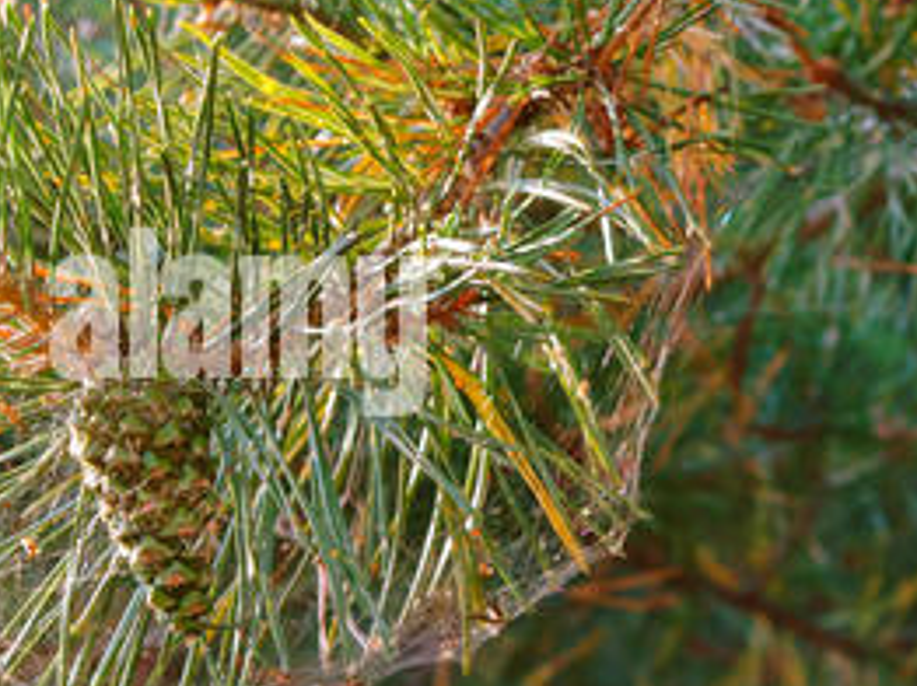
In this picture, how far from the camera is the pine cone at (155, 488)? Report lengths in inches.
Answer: 13.6 inches
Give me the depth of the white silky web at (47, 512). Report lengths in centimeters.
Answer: 41.8 centimeters
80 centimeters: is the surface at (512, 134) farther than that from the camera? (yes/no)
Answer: No
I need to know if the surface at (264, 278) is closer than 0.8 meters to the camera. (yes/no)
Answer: Yes
